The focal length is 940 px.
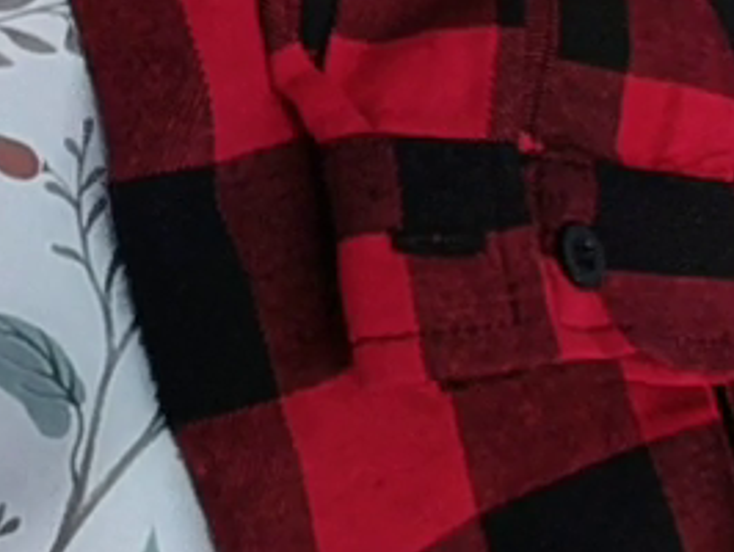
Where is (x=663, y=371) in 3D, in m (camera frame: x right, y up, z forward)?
(0.061, -0.019, 0.187)

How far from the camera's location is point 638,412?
7.54 inches

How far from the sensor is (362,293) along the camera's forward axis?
6.04 inches

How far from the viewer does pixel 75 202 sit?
0.147 m

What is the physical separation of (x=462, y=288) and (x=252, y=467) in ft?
0.150

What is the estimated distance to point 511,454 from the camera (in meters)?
0.176

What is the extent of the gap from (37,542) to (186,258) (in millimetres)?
52

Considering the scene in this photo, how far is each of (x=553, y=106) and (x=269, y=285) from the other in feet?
0.226

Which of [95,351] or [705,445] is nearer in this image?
[95,351]

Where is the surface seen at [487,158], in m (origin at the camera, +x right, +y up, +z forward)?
(0.021, 0.021, 0.162)

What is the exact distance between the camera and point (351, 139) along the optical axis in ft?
0.511

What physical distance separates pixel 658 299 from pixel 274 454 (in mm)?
86

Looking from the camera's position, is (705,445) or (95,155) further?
(705,445)

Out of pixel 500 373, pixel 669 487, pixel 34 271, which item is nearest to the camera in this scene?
pixel 34 271

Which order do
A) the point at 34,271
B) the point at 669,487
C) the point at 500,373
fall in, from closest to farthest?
the point at 34,271 → the point at 500,373 → the point at 669,487

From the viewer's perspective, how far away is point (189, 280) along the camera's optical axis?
0.150 meters

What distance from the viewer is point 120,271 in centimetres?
15.0

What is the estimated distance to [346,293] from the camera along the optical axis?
0.155 meters

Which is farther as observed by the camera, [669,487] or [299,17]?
[669,487]

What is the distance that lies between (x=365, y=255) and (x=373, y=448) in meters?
0.034

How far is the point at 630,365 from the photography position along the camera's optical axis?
0.611ft

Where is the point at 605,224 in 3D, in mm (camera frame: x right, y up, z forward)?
(47, 11, 184)
